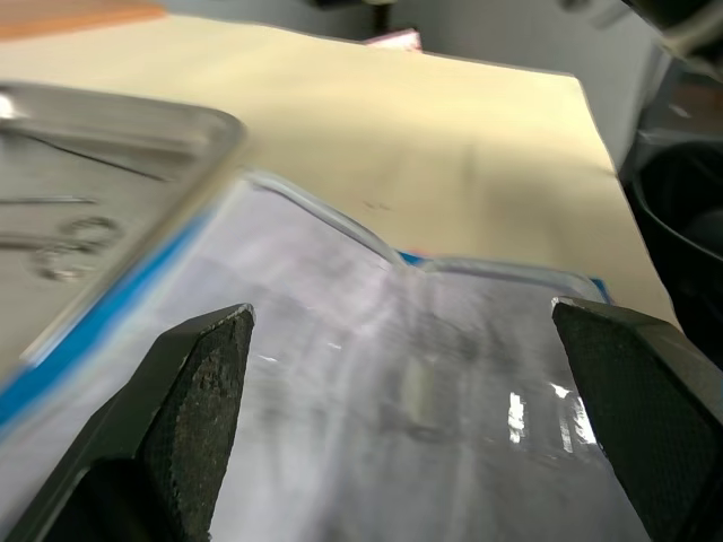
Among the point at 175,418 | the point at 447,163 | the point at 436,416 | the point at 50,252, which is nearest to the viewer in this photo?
the point at 175,418

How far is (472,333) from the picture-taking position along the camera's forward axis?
0.176 metres

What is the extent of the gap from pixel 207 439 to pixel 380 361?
89 mm

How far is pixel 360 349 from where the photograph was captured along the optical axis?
15.7cm

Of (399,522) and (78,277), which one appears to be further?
(78,277)

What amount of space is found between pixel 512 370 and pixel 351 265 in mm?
77

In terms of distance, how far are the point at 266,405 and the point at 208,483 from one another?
0.201 ft

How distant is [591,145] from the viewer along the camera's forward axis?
0.391 m

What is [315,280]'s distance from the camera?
178 millimetres

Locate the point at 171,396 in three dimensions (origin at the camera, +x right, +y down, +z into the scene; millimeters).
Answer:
(-26, 18, 61)

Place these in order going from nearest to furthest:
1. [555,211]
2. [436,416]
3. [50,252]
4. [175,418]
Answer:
[175,418]
[436,416]
[50,252]
[555,211]

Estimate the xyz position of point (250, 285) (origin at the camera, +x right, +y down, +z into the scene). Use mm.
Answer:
(-44, 7, 175)

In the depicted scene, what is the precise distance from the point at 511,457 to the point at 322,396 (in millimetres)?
60

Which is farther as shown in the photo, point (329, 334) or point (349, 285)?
point (349, 285)

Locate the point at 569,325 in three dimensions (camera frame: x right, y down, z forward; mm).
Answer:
(45, 12, 96)

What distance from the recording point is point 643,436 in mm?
69

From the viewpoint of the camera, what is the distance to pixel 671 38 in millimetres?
230

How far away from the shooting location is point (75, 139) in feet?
1.001

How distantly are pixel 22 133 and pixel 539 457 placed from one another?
0.369 m

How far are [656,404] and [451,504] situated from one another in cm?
7.3

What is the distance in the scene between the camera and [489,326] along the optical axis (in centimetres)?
17.9

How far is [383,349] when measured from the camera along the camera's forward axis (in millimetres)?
161

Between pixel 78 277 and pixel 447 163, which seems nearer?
pixel 78 277
